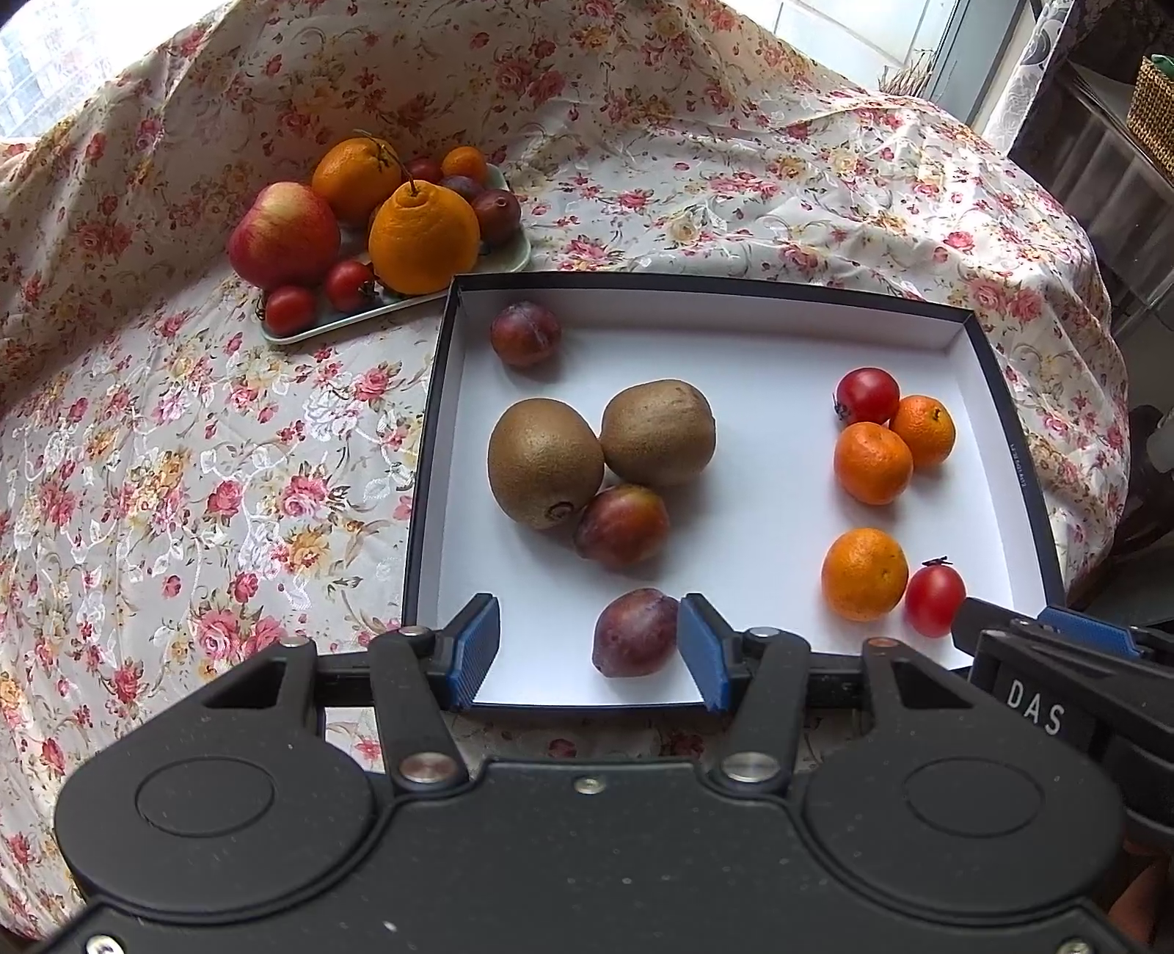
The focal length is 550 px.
<question>Can you estimate how wide the kiwi near 544,452 actually is?</question>
<answer>It measures about 50 mm.</answer>
<question>Please tell me the depth of the black-rimmed white box as seen from the camera.</question>
<answer>The depth is 308 mm.</answer>
<question>Which is further into the scene, the red apple near 287,240 or the kiwi near 544,452?</question>
<answer>The red apple is farther.</answer>
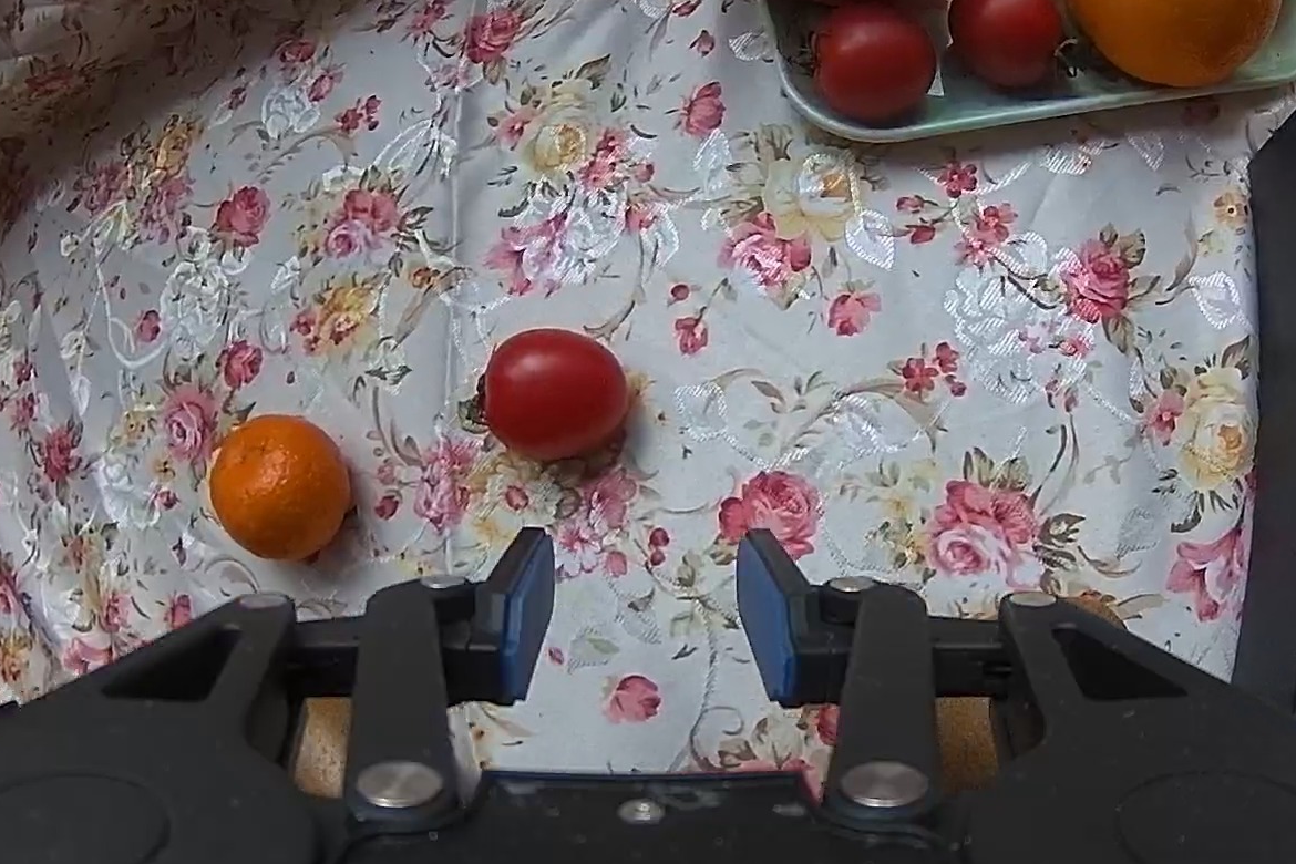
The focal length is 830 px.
<question>Can you estimate how wide the red tomato near 553,396 actually is?</question>
<answer>It measures about 38 mm.</answer>
<question>Please tell me the depth of the red tomato near 553,396 as seen from the camera.</question>
<answer>The depth is 203 mm.</answer>
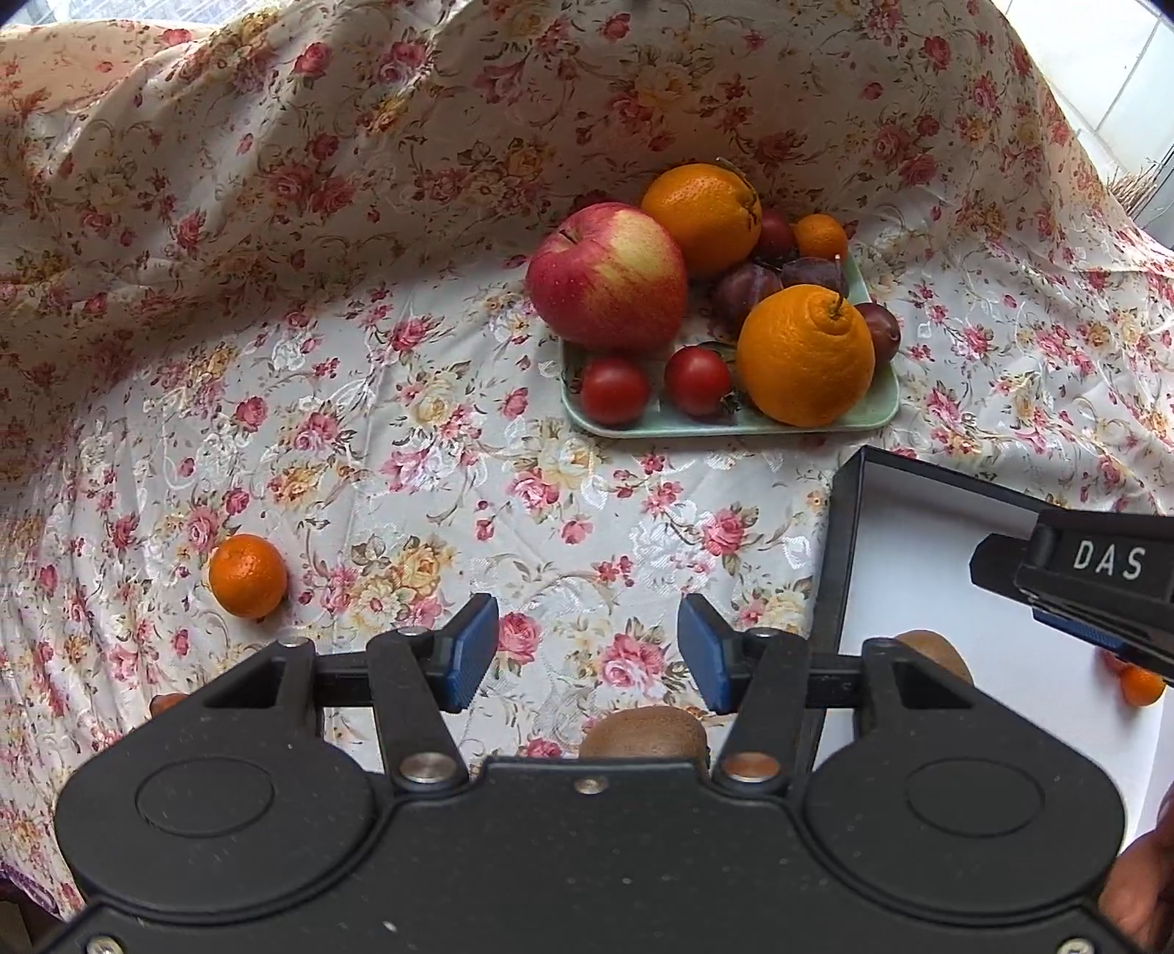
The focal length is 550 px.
<question>Please tell me the depth of the green tray as seen from the camera.</question>
<answer>The depth is 275 mm.</answer>
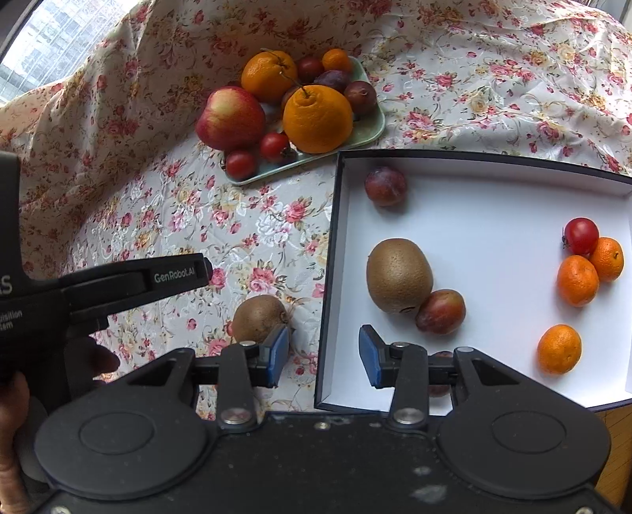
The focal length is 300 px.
<question>Please tell me the depth of the green tray as seen from the camera.</question>
<answer>The depth is 286 mm.</answer>
